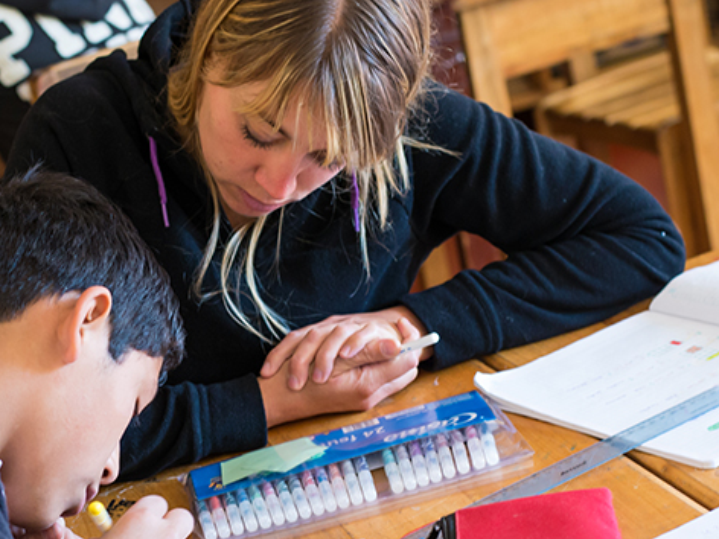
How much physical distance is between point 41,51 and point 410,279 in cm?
98

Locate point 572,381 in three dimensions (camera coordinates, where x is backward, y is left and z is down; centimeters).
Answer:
(-102, -20, 11)

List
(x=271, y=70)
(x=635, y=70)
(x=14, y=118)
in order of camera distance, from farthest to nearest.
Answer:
(x=635, y=70) > (x=14, y=118) > (x=271, y=70)

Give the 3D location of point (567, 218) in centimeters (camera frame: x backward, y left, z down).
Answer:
(-125, -24, -6)

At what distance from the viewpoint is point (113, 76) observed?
3.84 feet

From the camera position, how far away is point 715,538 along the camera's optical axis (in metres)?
0.76

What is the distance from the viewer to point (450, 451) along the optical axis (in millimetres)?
901

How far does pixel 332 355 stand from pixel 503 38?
1.05 m

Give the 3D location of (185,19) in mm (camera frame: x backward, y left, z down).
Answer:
(-1157, 192, -276)

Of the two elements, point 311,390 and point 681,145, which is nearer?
point 311,390

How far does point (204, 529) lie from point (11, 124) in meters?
1.38

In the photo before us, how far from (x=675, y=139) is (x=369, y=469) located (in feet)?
5.39

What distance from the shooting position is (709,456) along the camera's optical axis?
0.85m

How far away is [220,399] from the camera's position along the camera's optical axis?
3.32 ft

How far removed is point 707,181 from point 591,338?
3.94 ft

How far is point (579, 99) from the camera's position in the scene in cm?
265

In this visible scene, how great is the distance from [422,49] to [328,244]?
10.8 inches

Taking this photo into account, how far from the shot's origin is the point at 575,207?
125 centimetres

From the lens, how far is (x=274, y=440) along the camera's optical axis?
3.27 ft

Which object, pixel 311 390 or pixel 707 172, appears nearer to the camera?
pixel 311 390

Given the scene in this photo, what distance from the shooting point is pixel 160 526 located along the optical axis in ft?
2.62

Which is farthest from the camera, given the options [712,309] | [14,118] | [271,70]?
[14,118]
